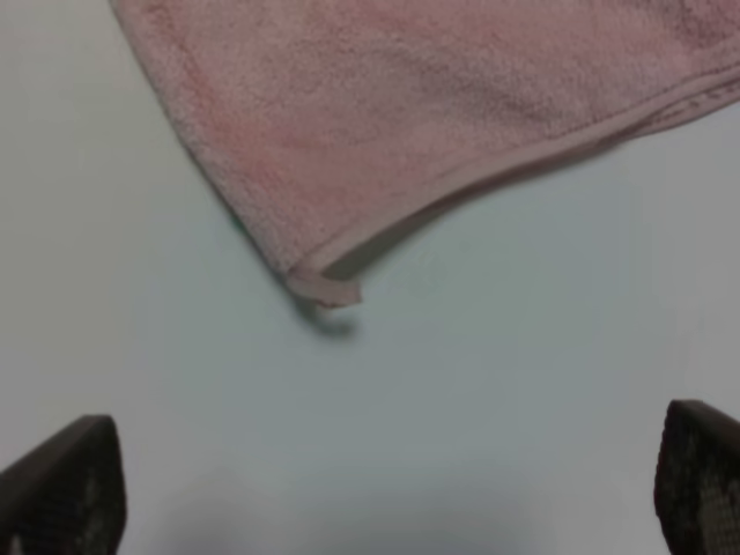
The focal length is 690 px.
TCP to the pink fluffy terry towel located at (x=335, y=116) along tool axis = 12.8 centimetres
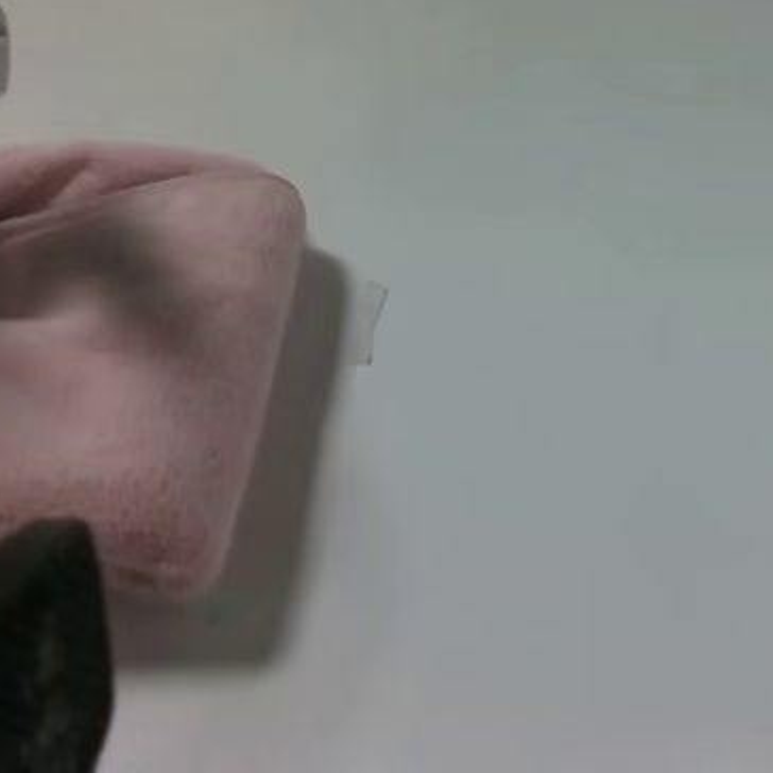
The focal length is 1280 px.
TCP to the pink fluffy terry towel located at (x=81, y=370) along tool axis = 22.8 centimetres
